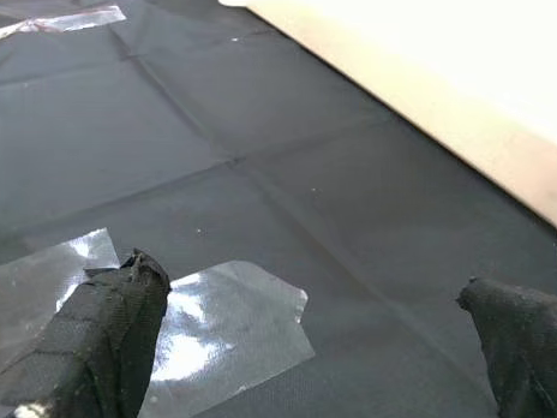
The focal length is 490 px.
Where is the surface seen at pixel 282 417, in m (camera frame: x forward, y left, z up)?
(0.145, -0.001, -0.063)

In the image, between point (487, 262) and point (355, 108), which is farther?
point (355, 108)

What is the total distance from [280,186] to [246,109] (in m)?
0.090

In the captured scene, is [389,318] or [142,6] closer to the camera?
[389,318]

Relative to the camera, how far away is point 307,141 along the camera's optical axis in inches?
11.03

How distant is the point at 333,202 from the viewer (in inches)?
9.15

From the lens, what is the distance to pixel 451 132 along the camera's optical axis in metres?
0.258

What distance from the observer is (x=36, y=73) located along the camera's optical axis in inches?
14.73

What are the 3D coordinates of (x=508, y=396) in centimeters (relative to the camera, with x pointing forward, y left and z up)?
(8.4, -4.1, -3.3)

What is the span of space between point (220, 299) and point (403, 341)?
0.069m

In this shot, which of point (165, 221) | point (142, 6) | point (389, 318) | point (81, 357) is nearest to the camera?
point (81, 357)

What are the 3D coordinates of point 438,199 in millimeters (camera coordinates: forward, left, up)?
(229, -75, 4)

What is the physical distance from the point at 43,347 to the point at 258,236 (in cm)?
14.9

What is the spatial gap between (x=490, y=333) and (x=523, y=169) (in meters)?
0.152

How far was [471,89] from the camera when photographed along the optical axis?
9.62 inches

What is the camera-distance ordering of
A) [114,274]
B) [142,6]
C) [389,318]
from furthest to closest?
[142,6], [389,318], [114,274]

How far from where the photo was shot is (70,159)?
27.5cm

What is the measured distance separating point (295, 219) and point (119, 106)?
0.169 metres

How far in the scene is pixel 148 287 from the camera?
9.1 cm

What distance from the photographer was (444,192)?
233 mm

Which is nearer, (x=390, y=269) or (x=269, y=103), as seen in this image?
(x=390, y=269)

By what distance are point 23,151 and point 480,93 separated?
0.250 meters

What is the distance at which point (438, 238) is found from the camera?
0.681 feet
